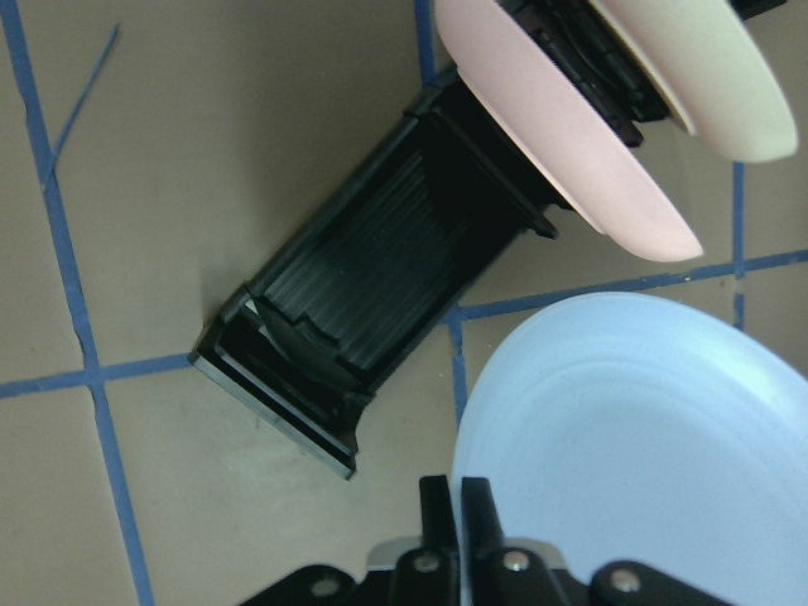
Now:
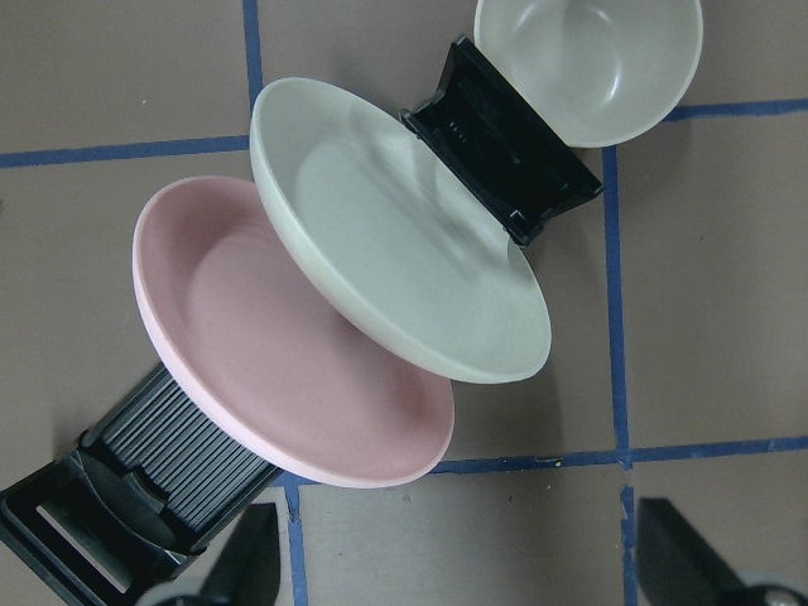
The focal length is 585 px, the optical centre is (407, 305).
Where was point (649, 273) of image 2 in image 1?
hidden
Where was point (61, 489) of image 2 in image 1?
[244, 337]
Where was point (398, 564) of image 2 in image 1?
hidden
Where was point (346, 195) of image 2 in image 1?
out of view
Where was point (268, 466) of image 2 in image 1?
[436, 301]
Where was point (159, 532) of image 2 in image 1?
[340, 374]
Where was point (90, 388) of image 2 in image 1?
[239, 234]
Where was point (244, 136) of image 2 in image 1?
out of view
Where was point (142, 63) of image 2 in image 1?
out of view
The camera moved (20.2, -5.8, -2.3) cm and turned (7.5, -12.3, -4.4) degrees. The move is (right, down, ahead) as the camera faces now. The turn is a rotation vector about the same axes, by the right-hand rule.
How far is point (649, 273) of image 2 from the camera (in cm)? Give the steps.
Same point in image 1: hidden, so can't triangulate
Estimated depth ≈ 41.4 cm
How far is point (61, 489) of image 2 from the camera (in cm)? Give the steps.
Same point in image 1: (244, 337)
Lens distortion: small
Corrected for the turn = (244, 337) rotated by (-7.5, 12.3, 4.4) degrees = (367, 405)
Shift in x = 367 - 61 = 306 px
Pixels from centre = 367 - 407 = -40 px
Depth = (focal length · move right - pixels from centre · move ahead) / shift = (585 · 20.2 - (-40) · (-2.3)) / 306 = (11817 - 92) / 306 = 11725 / 306 = 38.3 cm
